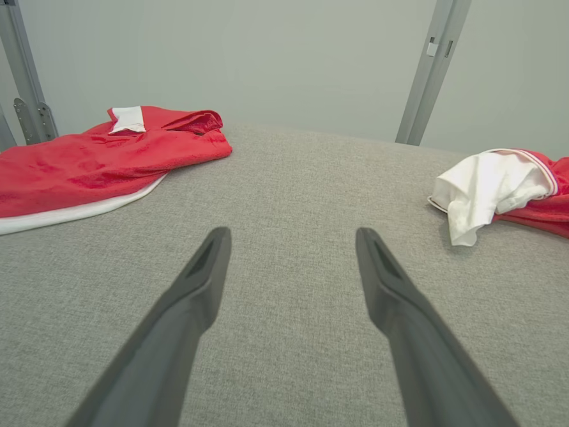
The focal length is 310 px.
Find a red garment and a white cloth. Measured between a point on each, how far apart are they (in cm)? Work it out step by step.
Red garment: pixel (89, 179), depth ≈ 28.2 cm
White cloth: pixel (500, 178), depth ≈ 26.7 cm
Difference across the image ≈ 36.7 cm
Depth difference = 28.2 − 26.7 = 1.5 cm
Straight-line distance = √(difference across the image² + depth difference²) = √(36.7² + 1.5²) = 36.7 cm
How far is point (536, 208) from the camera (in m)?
0.29
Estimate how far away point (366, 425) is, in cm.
17.4
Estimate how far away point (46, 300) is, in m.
0.21
